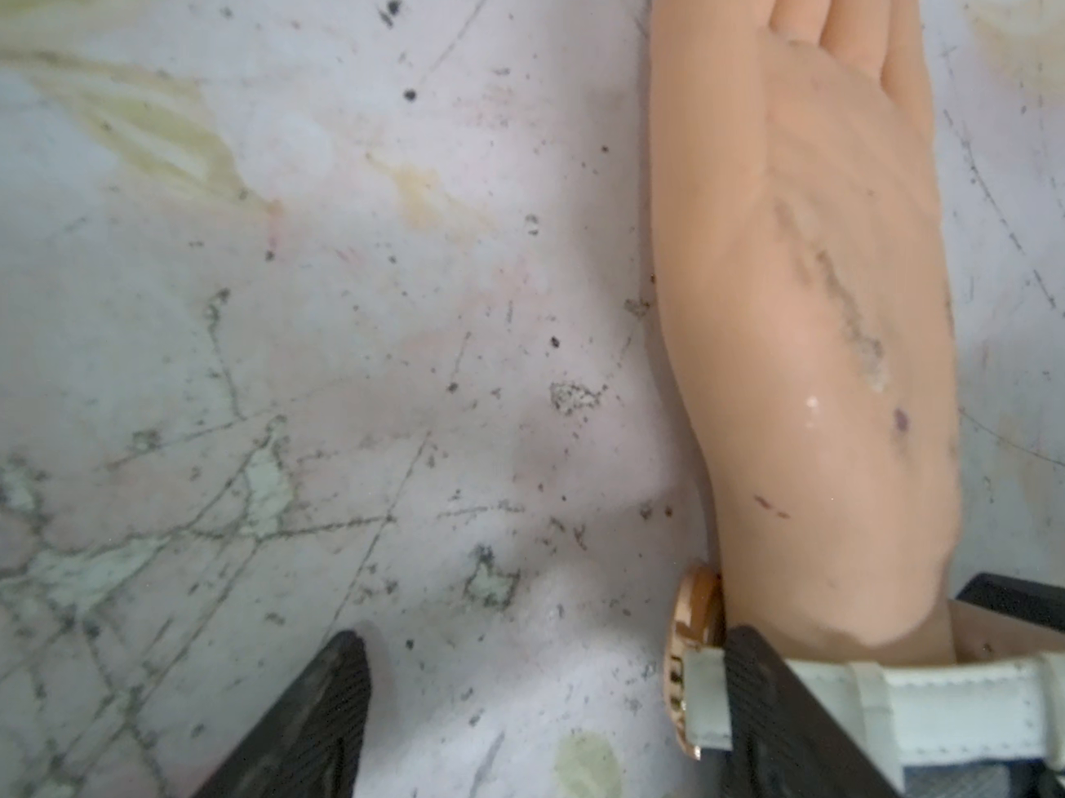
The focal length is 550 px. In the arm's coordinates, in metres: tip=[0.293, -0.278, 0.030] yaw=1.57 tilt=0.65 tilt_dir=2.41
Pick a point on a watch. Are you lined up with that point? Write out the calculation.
Watch: pixel (908, 711)
Spot straight below the gripper: (511, 624)
Offset right in the image ≈ 0.046 m
Offset up in the image ≈ -0.003 m
Image right, in the arm's axes = (cos(yaw), sin(yaw)) = (cos(1.57), sin(1.57)) = (0.001, 1.000)
Image up, in the arm's axes = (-sin(yaw), cos(yaw)) = (-1.000, 0.001)
Move = offset right × image right + offset up × image up = 0.046 × (0.001, 1.000) + (-0.003) × (-1.000, 0.001) = (0.003, 0.046) m
Goal = tip + move = (0.293, -0.278) + (0.003, 0.046) = (0.296, -0.232) m
Distance to move = √(0.003² + 0.046²) = 0.046 m
Lined up (within 0.02 m)? 0.046 ≥ 0.02, so no
